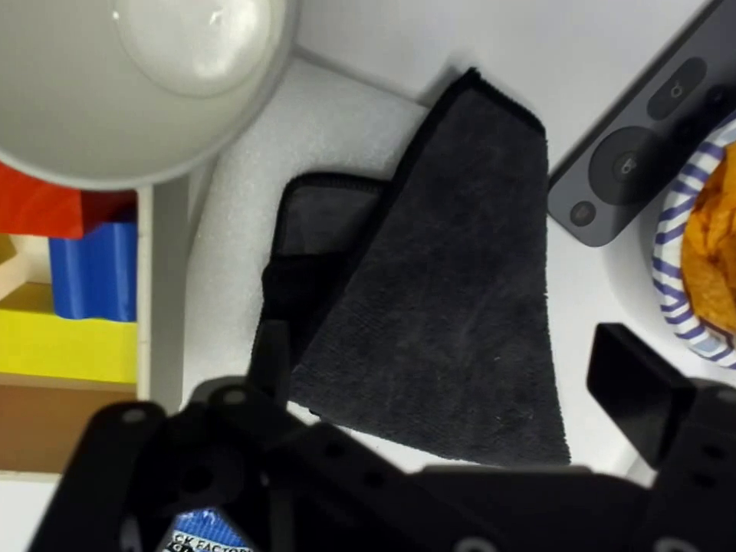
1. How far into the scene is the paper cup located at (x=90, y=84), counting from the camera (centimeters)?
16.9 cm
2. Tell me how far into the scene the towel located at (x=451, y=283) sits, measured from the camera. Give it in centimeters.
27.9 cm
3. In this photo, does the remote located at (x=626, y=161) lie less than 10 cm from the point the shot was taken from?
no
